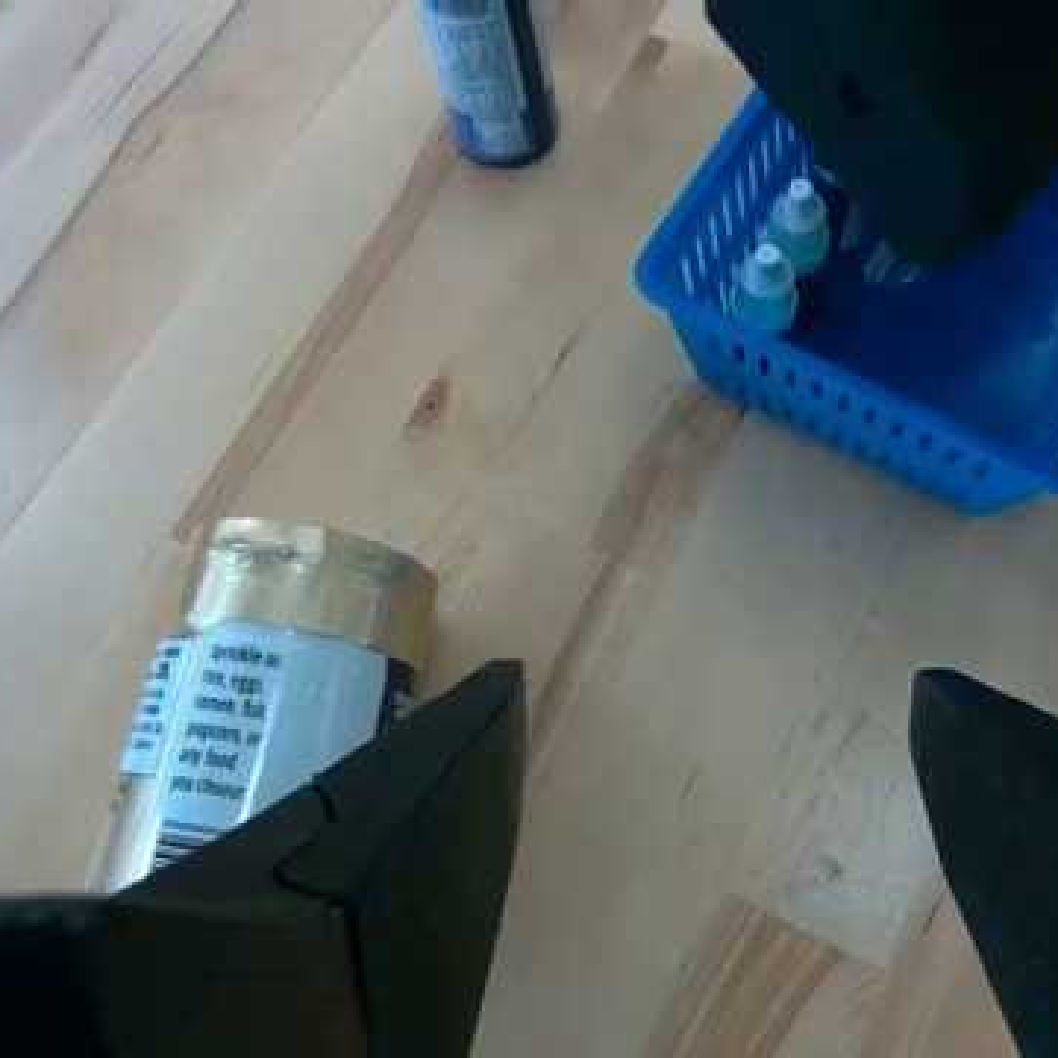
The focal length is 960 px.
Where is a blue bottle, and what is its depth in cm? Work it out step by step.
Pixel: (524, 107)
Edges: (441, 91), (546, 62)
Span in pixels = √((546 - 441)² + (91 - 62)²) = 109 px
True span ≈ 3.2 cm
Depth = focal length · true span / span in pixels = 960 · 3.2 / 109 = 28.2 cm
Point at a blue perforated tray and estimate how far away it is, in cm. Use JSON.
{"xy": [962, 371], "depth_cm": 27.0}
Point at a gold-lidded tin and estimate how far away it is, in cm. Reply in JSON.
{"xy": [283, 674], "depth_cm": 19.3}
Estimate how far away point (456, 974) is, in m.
0.080
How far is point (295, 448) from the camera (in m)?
0.275
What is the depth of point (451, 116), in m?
0.293
